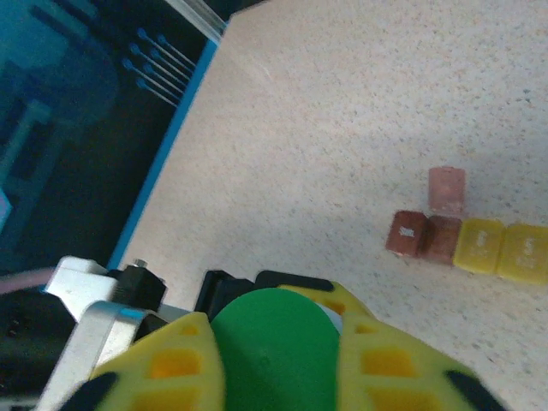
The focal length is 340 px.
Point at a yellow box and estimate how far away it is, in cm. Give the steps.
Pixel: (480, 237)
Endpoints: (473, 271), (485, 219)
Span in the image = √((485 - 473)² + (271 - 219)²) = 53 px
Actual span ≈ 4.0 cm
Depth = focal length · actual span / span in the image = 340 · 4.0 / 53 = 25.7 cm
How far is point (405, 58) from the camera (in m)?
0.39
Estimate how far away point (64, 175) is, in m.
0.64
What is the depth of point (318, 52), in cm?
49.8
